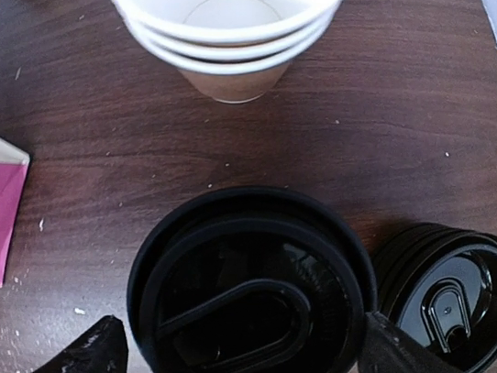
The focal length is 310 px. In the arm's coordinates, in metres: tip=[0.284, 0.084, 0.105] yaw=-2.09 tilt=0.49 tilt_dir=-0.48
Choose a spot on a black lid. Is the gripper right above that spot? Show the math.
Black lid: pixel (247, 299)
Where the gripper would land: (241, 335)
Error right in the picture: about 0.002 m
Error up in the picture: about 0.015 m
Picture right, in the arm's axes = (cos(yaw), sin(yaw)) = (cos(-2.09), sin(-2.09)) = (-0.496, -0.868)
Picture up, in the arm's axes = (-sin(yaw), cos(yaw)) = (0.868, -0.496)
Move = error right * picture right + error up * picture up = 0.002 * (-0.496, -0.868) + 0.015 * (0.868, -0.496) = (0.012, -0.009) m
New position = tip + move = (0.284, 0.084) + (0.012, -0.009) = (0.296, 0.075) m
Distance to move = sqrt(0.012^2 + (-0.009)^2) = 0.015 m
Lined up (within 0.02 m)? 0.015 < 0.02, so yes
